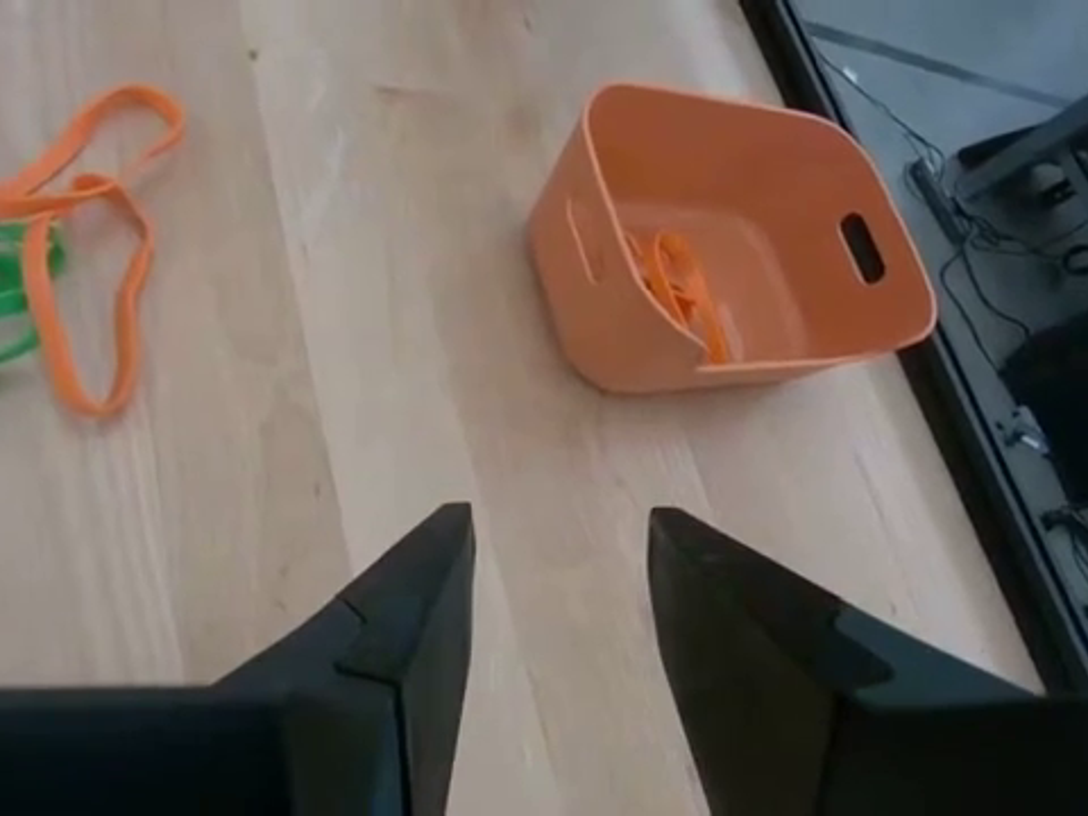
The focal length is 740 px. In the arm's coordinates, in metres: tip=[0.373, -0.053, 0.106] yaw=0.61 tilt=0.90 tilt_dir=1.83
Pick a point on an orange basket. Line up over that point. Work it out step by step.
Orange basket: at (728, 261)
Where the gripper would land: (366, 649)
Offset right in the image ≈ 0.151 m
Offset up in the image ≈ 0.178 m
Image right, in the arm's axes = (cos(yaw), sin(yaw)) = (cos(0.61), sin(0.61)) = (0.820, 0.573)
Image up, in the arm's axes = (-sin(yaw), cos(yaw)) = (-0.573, 0.820)
Move = offset right * image right + offset up * image up = 0.151 * (0.820, 0.573) + 0.178 * (-0.573, 0.820) = (0.022, 0.232) m
Target = tip + move = (0.373, -0.053) + (0.022, 0.232) = (0.395, 0.179) m
Distance to move = sqrt(0.022^2 + 0.232^2) = 0.233 m
Lined up already (within 0.02 m)? 0.233 >= 0.02, so no
